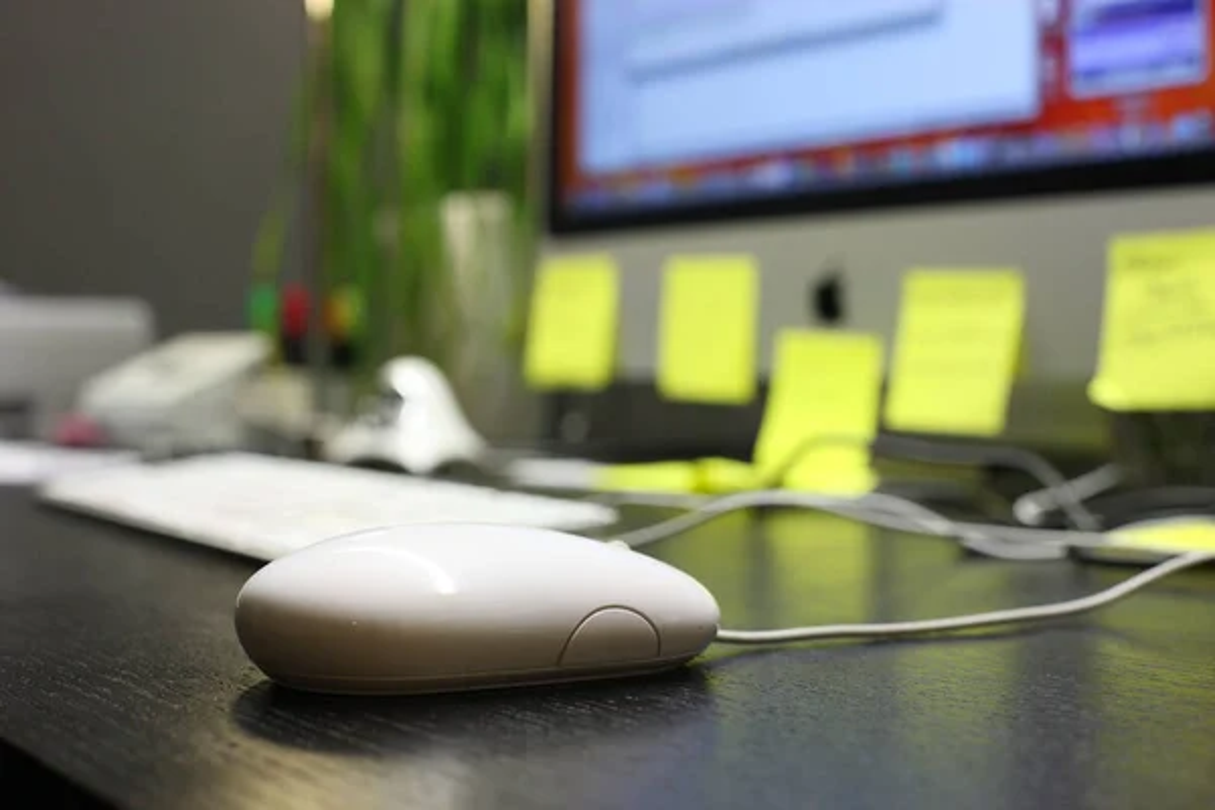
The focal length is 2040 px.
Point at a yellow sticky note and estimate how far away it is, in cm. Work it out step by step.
Location: (956, 351)
Endpoints: (934, 432), (979, 270)
Apparent size = √((979 - 934)² + (432 - 270)²) = 168 px
True size ≈ 7.9 cm
Depth = focal length · true size / apparent size = 2040 · 7.9 / 168 = 95.9 cm
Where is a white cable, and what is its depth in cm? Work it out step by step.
Location: (885, 519)
Endpoints: (610, 539), (1104, 539)
Apparent size = 1104 - 610 = 494 px
True size ≈ 19.7 cm
Depth = focal length · true size / apparent size = 2040 · 19.7 / 494 = 81.4 cm
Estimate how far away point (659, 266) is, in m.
1.145
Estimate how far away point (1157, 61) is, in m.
0.865
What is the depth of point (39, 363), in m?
1.417
